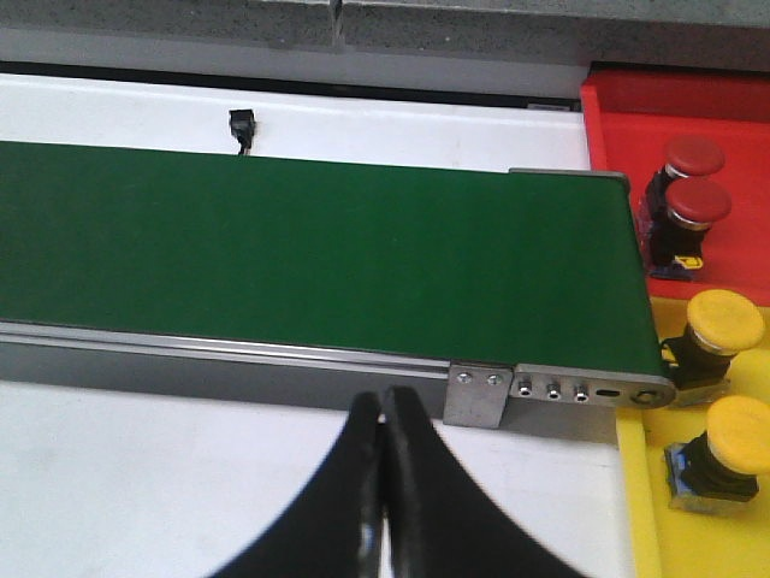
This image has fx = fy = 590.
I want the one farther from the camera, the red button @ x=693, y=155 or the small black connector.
the small black connector
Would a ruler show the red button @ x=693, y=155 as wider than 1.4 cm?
yes
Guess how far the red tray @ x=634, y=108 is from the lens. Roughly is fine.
approx. 53 cm
